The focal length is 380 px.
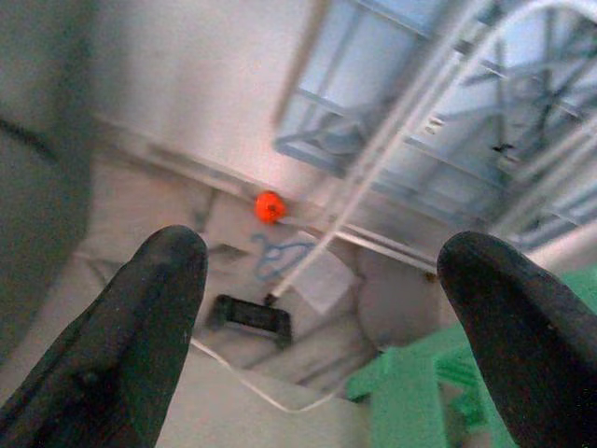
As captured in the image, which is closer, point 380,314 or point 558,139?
point 558,139

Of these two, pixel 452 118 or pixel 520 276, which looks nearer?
pixel 520 276

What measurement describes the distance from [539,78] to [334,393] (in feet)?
2.57

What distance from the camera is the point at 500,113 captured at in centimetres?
77.9

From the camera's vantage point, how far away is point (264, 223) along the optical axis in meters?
1.14

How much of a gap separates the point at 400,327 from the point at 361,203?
0.35m

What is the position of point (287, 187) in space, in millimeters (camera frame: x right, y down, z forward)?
(-40, -104, 1116)

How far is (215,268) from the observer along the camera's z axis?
0.98 m

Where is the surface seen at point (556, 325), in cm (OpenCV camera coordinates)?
(4.2, 1.7, 6.2)

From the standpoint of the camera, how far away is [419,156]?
2.937ft

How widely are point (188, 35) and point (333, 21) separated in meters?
0.36

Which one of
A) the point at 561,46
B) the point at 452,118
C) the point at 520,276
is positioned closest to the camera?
the point at 520,276

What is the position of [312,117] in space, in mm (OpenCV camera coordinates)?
(24, -239, 865)

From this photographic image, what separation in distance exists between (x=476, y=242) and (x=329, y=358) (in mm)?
907

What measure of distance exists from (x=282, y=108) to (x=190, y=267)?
85.9cm

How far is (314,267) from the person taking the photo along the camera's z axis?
1.09 meters

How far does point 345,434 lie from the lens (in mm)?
846

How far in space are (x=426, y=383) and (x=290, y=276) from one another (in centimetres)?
40.8

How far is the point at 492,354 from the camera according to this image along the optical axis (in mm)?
78

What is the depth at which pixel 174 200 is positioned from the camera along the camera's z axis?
3.470ft

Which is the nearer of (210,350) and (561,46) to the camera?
(561,46)

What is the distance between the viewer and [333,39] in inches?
28.78

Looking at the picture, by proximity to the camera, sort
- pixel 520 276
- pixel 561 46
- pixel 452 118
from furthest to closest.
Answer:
pixel 452 118
pixel 561 46
pixel 520 276
